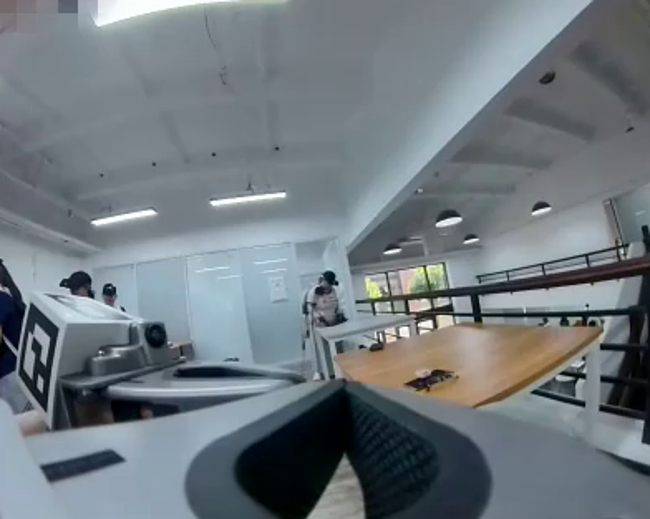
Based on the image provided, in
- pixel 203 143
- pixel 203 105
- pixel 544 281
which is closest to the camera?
pixel 544 281

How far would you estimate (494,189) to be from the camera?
491.9cm

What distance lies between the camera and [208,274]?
14.752ft

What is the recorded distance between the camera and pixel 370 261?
615.7cm

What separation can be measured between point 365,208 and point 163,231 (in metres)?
3.774

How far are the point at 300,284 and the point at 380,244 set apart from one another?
2508mm

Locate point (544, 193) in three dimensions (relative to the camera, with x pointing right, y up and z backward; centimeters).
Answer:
(472.0, 148.0, -416.2)

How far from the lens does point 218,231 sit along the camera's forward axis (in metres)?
4.612

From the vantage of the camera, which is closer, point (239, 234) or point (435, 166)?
point (435, 166)

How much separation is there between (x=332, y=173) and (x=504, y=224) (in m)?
4.458

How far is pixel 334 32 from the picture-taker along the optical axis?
2038 millimetres

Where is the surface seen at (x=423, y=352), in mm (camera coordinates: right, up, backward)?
(488, -469, -1150)

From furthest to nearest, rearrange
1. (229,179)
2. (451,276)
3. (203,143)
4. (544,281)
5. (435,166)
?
(451,276) → (229,179) → (203,143) → (435,166) → (544,281)

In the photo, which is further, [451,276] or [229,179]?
[451,276]

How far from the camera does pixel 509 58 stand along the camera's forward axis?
3.203 ft

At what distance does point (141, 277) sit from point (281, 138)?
11.718 ft

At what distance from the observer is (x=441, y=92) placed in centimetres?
163.0

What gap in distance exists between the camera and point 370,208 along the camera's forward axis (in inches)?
140.49

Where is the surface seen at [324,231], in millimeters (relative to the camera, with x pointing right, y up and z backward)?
(-23, 561, -4969)

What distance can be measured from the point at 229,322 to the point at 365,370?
3920 millimetres

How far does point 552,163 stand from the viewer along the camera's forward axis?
3.831m

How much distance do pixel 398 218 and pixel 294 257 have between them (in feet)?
9.408

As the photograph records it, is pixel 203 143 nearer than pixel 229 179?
Yes
